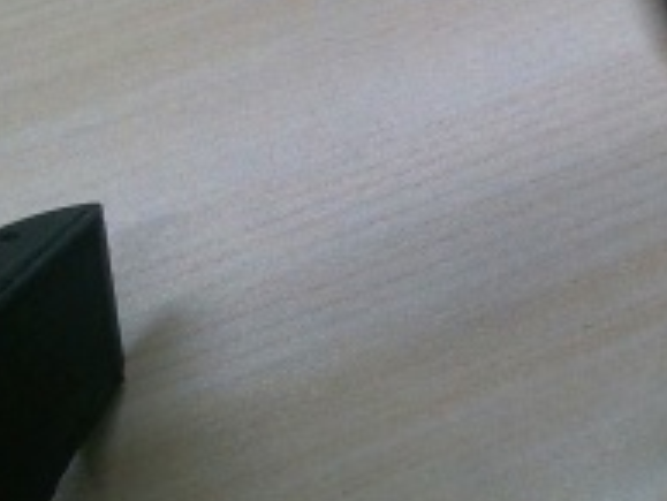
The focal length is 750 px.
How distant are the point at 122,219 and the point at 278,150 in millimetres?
24

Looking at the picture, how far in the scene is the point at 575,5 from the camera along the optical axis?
0.116 m

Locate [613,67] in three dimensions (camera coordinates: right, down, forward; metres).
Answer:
(0.043, -0.028, 0.111)

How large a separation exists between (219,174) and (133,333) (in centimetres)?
2.5

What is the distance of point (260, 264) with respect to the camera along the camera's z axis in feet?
0.343

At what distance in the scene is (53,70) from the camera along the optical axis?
0.395 feet

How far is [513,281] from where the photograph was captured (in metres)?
0.100

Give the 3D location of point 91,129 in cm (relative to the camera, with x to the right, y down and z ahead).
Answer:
(-3.6, -1.8, 11.5)

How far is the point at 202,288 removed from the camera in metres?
0.104

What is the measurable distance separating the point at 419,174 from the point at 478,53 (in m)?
0.023

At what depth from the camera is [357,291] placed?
0.102 meters

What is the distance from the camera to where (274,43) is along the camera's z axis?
11.9 centimetres

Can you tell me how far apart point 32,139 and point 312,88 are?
0.042m

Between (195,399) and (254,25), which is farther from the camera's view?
(254,25)

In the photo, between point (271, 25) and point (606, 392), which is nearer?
point (606, 392)

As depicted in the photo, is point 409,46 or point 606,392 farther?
point 409,46

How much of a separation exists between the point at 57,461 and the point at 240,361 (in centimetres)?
2.6

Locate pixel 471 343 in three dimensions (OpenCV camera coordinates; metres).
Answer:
(0.018, 0.012, 0.097)

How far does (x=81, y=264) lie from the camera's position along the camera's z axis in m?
0.083

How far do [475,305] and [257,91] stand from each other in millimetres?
47

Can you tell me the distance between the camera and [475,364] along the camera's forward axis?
0.096 metres
